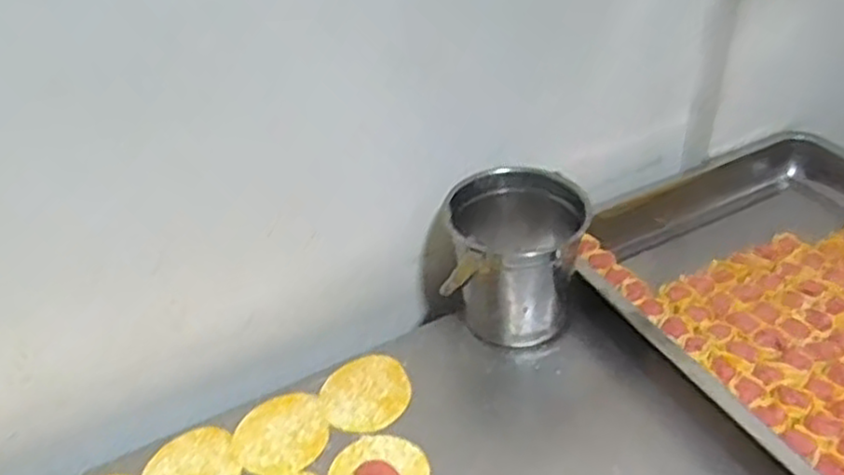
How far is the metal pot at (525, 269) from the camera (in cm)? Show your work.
Opposite edges: (515, 167), (515, 348)
Actual span ≈ 17.9 cm
Span in the image = 348 - 167 = 181 px
Focal length ≈ 730 px
Depth = focal length × actual span / span in the image = 730 × 17.9 / 181 = 72.2 cm
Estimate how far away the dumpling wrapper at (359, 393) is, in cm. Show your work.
Opposite edges: (318, 393), (412, 393)
Actual span ≈ 8.8 cm
Span in the image = 412 - 318 = 94 px
Depth = focal length × actual span / span in the image = 730 × 8.8 / 94 = 68.3 cm
